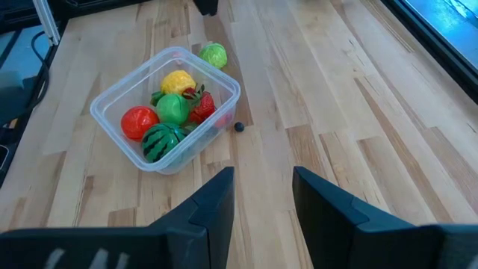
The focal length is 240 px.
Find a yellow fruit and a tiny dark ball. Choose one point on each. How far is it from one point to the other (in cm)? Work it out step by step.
Yellow fruit: pixel (178, 81), depth ≈ 39.2 cm
Tiny dark ball: pixel (237, 126), depth ≈ 37.9 cm
Gap in the image plane ≈ 12.2 cm
Depth gap = 39.2 - 37.9 = 1.3 cm
Distance = √(gap in the image plane² + depth gap²) = √(12.2² + 1.3²) = 12.3 cm
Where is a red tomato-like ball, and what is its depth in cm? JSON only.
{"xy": [140, 118], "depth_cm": 35.1}
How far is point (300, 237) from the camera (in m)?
0.288
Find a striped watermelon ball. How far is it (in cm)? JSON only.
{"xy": [165, 134], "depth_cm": 32.6}
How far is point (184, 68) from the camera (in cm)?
42.2
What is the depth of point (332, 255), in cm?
6.9
